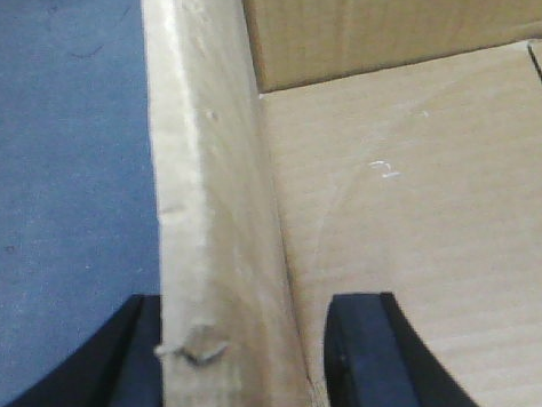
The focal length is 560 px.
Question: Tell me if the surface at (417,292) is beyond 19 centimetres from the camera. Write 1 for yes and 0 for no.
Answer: 1

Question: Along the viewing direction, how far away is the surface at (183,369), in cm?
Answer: 7.5 centimetres.

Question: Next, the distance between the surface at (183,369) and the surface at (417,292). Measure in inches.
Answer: 8.1 inches.

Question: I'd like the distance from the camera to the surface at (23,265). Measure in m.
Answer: 0.501 metres.

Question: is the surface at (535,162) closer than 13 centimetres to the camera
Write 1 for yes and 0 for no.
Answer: 0

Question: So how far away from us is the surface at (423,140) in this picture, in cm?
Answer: 29.7 centimetres.

